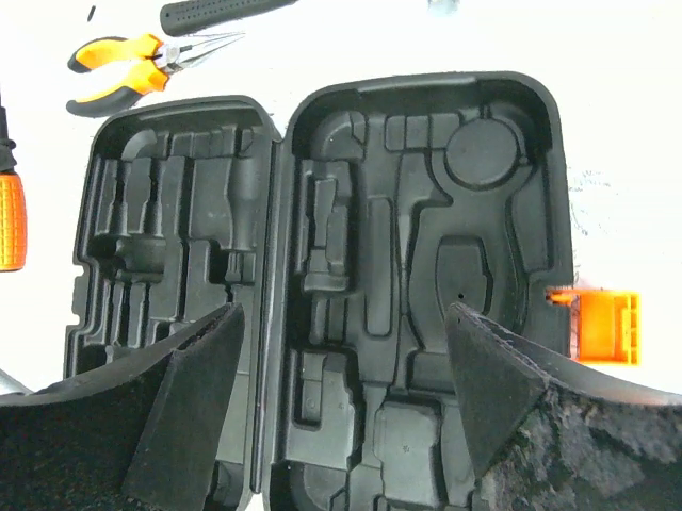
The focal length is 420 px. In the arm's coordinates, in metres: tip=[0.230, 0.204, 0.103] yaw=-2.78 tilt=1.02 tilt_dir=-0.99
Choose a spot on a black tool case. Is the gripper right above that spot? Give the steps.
Black tool case: pixel (408, 197)
Spot straight below the gripper: (397, 310)
Error right in the image ~ 0.009 m
Error up in the image ~ 0.061 m
Image right, in the arm's axes = (cos(yaw), sin(yaw)) = (cos(-2.78), sin(-2.78)) = (-0.935, -0.354)
Image up, in the arm's axes = (-sin(yaw), cos(yaw)) = (0.354, -0.935)
Move = error right * image right + error up * image up = 0.009 * (-0.935, -0.354) + 0.061 * (0.354, -0.935) = (0.013, -0.060) m
New position = tip + move = (0.230, 0.204) + (0.013, -0.060) = (0.243, 0.144) m
Length of the move = sqrt(0.013**2 + (-0.060)**2) = 0.061 m
Lined up (within 0.02 m)? 0.061 >= 0.02, so no
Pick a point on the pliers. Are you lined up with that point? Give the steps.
Pliers: pixel (164, 59)
Spot straight below the gripper: (397, 310)
Error right in the image ~ -0.165 m
Error up in the image ~ 0.178 m
Image right, in the arm's axes = (cos(yaw), sin(yaw)) = (cos(-2.78), sin(-2.78)) = (-0.935, -0.354)
Image up, in the arm's axes = (-sin(yaw), cos(yaw)) = (0.354, -0.935)
Move = error right * image right + error up * image up = -0.165 * (-0.935, -0.354) + 0.178 * (0.354, -0.935) = (0.217, -0.108) m
New position = tip + move = (0.230, 0.204) + (0.217, -0.108) = (0.447, 0.096) m
Length of the move = sqrt(0.217**2 + (-0.108)**2) = 0.242 m
Lined up (within 0.02 m)? 0.242 >= 0.02, so no
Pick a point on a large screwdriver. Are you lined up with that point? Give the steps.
Large screwdriver: pixel (13, 204)
Spot straight below the gripper: (397, 310)
Error right in the image ~ -0.235 m
Error up in the image ~ 0.066 m
Image right, in the arm's axes = (cos(yaw), sin(yaw)) = (cos(-2.78), sin(-2.78)) = (-0.935, -0.354)
Image up, in the arm's axes = (-sin(yaw), cos(yaw)) = (0.354, -0.935)
Move = error right * image right + error up * image up = -0.235 * (-0.935, -0.354) + 0.066 * (0.354, -0.935) = (0.243, 0.021) m
New position = tip + move = (0.230, 0.204) + (0.243, 0.021) = (0.473, 0.225) m
Length of the move = sqrt(0.243**2 + 0.021**2) = 0.244 m
Lined up (within 0.02 m)? 0.244 >= 0.02, so no
